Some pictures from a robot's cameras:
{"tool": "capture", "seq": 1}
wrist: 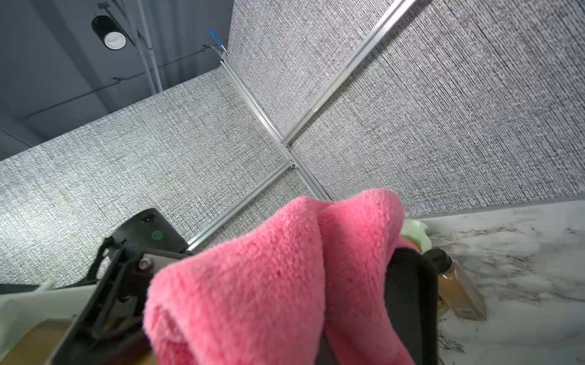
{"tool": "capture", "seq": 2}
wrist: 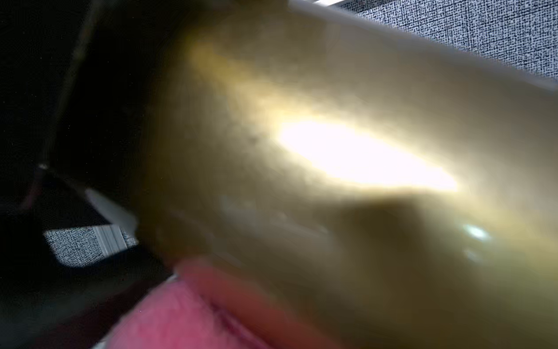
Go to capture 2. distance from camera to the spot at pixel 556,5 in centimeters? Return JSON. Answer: {"estimate_cm": 40.7}
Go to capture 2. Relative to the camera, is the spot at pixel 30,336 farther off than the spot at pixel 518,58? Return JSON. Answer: {"estimate": false}
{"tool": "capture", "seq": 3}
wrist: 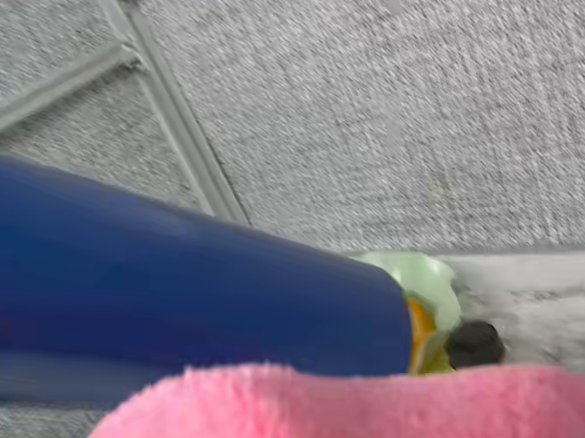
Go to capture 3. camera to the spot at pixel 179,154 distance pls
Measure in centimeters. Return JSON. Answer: {"estimate_cm": 94.6}
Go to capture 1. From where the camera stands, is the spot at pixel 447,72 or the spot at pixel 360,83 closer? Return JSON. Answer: {"estimate": "spot at pixel 447,72"}
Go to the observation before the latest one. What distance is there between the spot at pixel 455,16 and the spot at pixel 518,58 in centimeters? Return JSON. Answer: {"estimate_cm": 11.1}
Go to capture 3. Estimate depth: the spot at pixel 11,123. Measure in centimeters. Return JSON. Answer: {"estimate_cm": 77.3}
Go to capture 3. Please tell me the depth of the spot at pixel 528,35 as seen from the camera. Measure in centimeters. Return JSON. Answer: {"estimate_cm": 58.1}
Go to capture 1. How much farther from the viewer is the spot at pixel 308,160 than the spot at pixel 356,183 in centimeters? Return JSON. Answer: {"estimate_cm": 13.5}
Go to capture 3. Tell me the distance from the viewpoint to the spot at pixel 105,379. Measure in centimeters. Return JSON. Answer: {"estimate_cm": 15.9}
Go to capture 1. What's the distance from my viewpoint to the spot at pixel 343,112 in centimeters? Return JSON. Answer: {"estimate_cm": 66.7}
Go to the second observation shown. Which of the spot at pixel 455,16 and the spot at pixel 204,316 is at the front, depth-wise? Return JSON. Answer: {"estimate": "spot at pixel 204,316"}
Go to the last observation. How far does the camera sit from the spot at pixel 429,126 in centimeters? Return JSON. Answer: {"estimate_cm": 71.1}
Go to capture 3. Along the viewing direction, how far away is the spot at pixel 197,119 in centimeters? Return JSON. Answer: {"estimate_cm": 98.0}
